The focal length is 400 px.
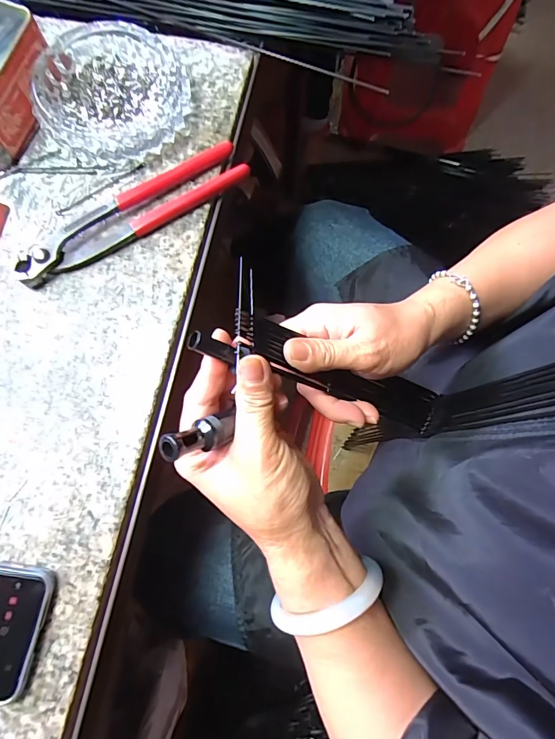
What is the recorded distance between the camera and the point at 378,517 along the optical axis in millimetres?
295

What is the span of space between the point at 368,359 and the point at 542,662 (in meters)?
0.15

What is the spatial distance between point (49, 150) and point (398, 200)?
3.489 ft

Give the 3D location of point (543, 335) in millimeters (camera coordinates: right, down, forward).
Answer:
(169, -21, 252)

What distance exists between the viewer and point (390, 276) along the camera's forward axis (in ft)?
1.55

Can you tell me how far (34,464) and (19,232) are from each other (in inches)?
7.44

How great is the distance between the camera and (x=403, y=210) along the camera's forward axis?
1.19 metres

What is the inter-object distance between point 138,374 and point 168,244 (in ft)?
0.36

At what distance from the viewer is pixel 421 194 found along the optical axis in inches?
46.83

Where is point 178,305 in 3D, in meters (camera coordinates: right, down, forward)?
(-0.078, -0.050, 0.311)

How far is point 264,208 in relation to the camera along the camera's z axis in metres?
1.05

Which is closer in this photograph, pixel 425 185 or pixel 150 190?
pixel 150 190

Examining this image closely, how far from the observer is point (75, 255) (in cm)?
31.1

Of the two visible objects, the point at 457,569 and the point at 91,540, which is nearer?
the point at 457,569

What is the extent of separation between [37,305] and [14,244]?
5.9 centimetres

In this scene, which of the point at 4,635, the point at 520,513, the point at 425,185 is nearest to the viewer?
the point at 520,513

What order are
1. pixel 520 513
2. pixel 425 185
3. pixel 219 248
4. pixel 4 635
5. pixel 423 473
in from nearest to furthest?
pixel 520 513, pixel 4 635, pixel 423 473, pixel 219 248, pixel 425 185

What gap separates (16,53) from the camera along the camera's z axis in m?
0.33

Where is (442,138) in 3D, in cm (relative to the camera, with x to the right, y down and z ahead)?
(53.6, -75.0, 129.0)

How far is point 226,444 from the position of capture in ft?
0.71

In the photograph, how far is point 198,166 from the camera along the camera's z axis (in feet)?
1.09

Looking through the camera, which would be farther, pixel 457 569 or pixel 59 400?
pixel 59 400

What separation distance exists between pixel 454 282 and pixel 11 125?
378 mm
